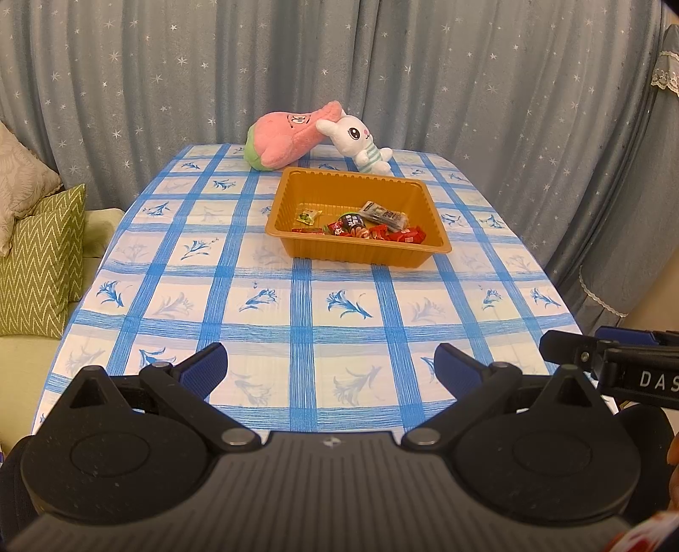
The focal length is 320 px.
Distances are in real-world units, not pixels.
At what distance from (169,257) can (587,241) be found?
1661mm

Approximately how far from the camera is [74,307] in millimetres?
707

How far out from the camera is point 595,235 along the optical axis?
43.68 inches

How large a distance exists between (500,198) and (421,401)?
1122mm

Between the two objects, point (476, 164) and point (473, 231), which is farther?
point (476, 164)

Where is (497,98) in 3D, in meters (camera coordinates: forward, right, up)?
(0.799, 0.528, 0.538)

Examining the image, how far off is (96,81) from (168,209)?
2.015ft

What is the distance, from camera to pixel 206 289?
0.422 meters

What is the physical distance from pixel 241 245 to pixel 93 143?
84.7 cm

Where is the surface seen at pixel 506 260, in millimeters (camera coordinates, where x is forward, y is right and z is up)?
(533, 332, 14)

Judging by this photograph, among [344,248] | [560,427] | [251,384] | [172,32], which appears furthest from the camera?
[172,32]

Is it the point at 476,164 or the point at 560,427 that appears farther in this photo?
the point at 476,164

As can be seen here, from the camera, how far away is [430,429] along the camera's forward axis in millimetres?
61

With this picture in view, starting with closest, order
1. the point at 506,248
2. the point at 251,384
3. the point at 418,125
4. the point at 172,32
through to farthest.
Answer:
1. the point at 251,384
2. the point at 506,248
3. the point at 172,32
4. the point at 418,125

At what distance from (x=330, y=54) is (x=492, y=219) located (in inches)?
22.69

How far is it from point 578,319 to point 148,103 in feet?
6.237

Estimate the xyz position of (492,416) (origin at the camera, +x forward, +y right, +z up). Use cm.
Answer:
(6.8, 4.2, -3.8)

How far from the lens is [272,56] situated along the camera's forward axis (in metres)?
0.745

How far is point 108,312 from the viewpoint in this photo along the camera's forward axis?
1.191 feet

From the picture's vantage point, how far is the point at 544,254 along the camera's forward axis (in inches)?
46.68

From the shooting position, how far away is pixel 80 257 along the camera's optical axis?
2.562 ft

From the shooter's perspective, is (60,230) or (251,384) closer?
(251,384)

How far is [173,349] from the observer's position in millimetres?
342
